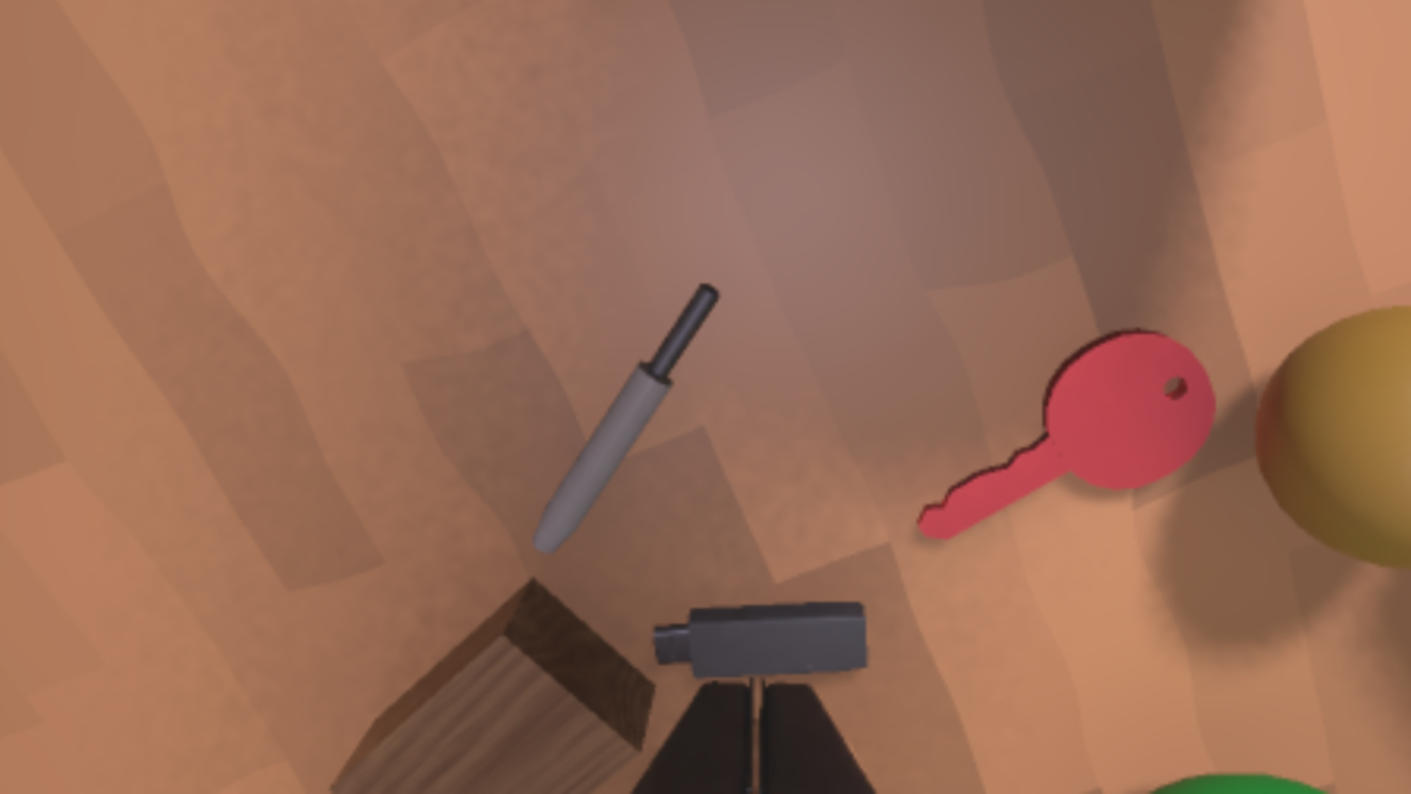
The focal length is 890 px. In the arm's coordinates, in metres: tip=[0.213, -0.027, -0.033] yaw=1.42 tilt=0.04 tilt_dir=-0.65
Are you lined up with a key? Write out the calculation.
Key: pixel (1097, 426)
Spot straight below the gripper: (763, 555)
Error right in the picture ≈ 0.057 m
Error up in the picture ≈ 0.029 m
Picture right, in the arm's axes = (cos(yaw), sin(yaw)) = (cos(1.42), sin(1.42)) = (0.150, 0.989)
Picture up, in the arm's axes = (-sin(yaw), cos(yaw)) = (-0.989, 0.150)
Move = error right × picture right + error up × picture up = 0.057 × (0.150, 0.989) + 0.029 × (-0.989, 0.150) = (-0.020, 0.061) m
Target = tip + move = (0.213, -0.027) + (-0.020, 0.061) = (0.193, 0.034) m
Length of the move = √((-0.020)² + 0.061²) = 0.064 m
Lined up (within 0.02 m)? 0.064 ≥ 0.02, so no
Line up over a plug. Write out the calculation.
Plug: pixel (766, 641)
Spot straight below the gripper: (763, 555)
Error right in the picture ≈ 0.001 m
Error up in the picture ≈ -0.014 m
Picture right, in the arm's axes = (cos(yaw), sin(yaw)) = (cos(1.42), sin(1.42)) = (0.150, 0.989)
Picture up, in the arm's axes = (-sin(yaw), cos(yaw)) = (-0.989, 0.150)
Move = error right × picture right + error up × picture up = 0.001 × (0.150, 0.989) + (-0.014) × (-0.989, 0.150) = (0.014, -0.001) m
Target = tip + move = (0.213, -0.027) + (0.014, -0.001) = (0.227, -0.028) m
Length of the move = √(0.014² + (-0.001)²) = 0.014 m
Lined up before the move (within 0.02 m)? 0.014 < 0.02, so yes
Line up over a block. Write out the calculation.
Block: pixel (499, 738)
Spot straight below the gripper: (763, 555)
Error right in the picture ≈ -0.046 m
Error up in the picture ≈ -0.027 m
Picture right, in the arm's axes = (cos(yaw), sin(yaw)) = (cos(1.42), sin(1.42)) = (0.150, 0.989)
Picture up, in the arm's axes = (-sin(yaw), cos(yaw)) = (-0.989, 0.150)
Move = error right × picture right + error up × picture up = -0.046 × (0.150, 0.989) + (-0.027) × (-0.989, 0.150) = (0.020, -0.050) m
Target = tip + move = (0.213, -0.027) + (0.020, -0.050) = (0.233, -0.077) m
Length of the move = √(0.020² + (-0.050)²) = 0.054 m
Lined up before the move (within 0.02 m)? 0.054 ≥ 0.02, so no
